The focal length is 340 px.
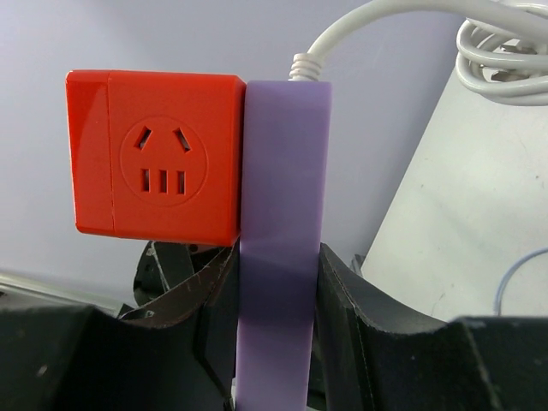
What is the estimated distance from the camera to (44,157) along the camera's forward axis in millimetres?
657

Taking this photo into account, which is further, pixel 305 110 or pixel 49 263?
pixel 49 263

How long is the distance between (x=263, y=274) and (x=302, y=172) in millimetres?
42

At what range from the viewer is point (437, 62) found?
0.57m

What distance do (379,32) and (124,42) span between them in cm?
43.0

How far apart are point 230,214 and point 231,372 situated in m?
0.06

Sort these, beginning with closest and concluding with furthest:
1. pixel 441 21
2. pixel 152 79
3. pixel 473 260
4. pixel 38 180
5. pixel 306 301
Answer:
1. pixel 152 79
2. pixel 306 301
3. pixel 473 260
4. pixel 441 21
5. pixel 38 180

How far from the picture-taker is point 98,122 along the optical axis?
0.372 ft

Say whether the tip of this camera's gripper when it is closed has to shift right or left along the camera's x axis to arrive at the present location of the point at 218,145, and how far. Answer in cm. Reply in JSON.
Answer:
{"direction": "left", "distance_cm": 2.0}

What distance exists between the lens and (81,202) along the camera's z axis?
119mm

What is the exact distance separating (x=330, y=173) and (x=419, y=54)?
25.6 cm

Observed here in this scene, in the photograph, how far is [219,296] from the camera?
0.09 m

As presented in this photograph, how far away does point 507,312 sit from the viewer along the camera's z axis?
317mm

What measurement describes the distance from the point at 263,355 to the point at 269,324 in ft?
0.05

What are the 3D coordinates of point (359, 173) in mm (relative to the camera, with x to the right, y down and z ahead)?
(154, -74, 662)

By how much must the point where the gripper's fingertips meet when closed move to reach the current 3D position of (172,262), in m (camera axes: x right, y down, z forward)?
(-0.069, 0.015, 0.068)

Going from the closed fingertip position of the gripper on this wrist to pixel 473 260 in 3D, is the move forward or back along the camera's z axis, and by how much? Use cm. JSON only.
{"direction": "forward", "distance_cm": 23.2}

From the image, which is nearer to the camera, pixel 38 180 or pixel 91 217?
pixel 91 217

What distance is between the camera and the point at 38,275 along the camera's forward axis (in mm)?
781

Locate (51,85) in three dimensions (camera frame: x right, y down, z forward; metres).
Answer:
(-0.412, -0.226, 0.598)

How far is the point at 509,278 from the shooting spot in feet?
1.07

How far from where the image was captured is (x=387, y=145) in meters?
0.64

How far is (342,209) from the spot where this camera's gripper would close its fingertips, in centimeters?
56.3

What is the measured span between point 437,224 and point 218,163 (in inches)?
17.16

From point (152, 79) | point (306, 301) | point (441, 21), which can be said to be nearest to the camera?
point (152, 79)

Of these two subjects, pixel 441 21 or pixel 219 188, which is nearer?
pixel 219 188

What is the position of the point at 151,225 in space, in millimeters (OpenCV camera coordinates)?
(-46, 5, 120)
